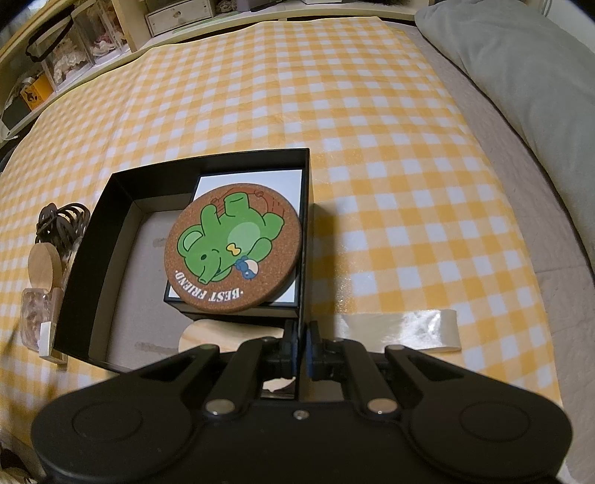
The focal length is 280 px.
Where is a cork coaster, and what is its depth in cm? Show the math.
Pixel: (232, 247)
Opposite edges: (181, 298), (283, 197)
Size in the image = √((283 - 181)² + (298 - 197)²) = 144 px
True size ≈ 9.6 cm
Distance = focal length · true size / size in the image = 280 · 9.6 / 144 = 18.7 cm
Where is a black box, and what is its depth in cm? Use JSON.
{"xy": [108, 296], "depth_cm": 21.5}
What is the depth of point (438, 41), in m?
0.338
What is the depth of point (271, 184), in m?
0.203
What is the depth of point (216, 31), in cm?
42.8
